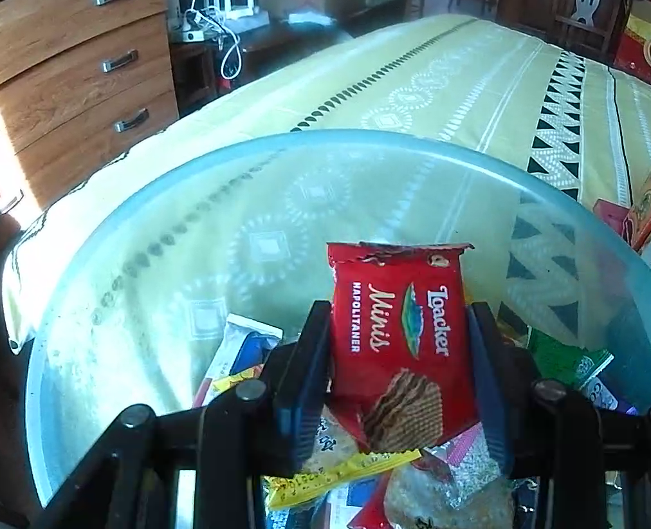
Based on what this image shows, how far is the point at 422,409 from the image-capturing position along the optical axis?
0.092 metres

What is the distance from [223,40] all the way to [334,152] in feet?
3.475

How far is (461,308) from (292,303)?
215 millimetres

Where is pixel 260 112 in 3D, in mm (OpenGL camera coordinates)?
(-97, 212, -527)

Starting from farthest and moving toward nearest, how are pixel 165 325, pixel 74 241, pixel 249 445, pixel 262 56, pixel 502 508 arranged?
pixel 262 56 → pixel 74 241 → pixel 165 325 → pixel 502 508 → pixel 249 445

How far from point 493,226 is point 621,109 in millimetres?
725

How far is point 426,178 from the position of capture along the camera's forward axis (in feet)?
0.937

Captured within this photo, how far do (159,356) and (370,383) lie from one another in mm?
218

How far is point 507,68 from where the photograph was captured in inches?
28.55

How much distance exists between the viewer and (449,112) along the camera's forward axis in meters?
0.555

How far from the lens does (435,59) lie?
720 mm

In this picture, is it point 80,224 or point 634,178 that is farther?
point 634,178

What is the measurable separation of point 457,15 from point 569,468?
1.346m

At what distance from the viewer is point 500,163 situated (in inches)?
10.31

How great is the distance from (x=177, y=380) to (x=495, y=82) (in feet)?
2.418

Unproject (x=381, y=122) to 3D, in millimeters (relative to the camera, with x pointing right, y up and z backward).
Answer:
(76, 199, -524)

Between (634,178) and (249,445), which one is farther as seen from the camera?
(634,178)

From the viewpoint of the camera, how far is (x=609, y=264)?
0.206 m

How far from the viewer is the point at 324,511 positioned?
0.579 ft

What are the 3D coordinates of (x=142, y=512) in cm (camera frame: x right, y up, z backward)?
(-3.3, -4.3, -5.3)

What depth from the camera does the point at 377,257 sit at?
0.373 feet

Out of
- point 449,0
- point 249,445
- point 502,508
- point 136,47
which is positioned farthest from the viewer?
point 449,0

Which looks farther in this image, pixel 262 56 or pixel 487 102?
pixel 262 56
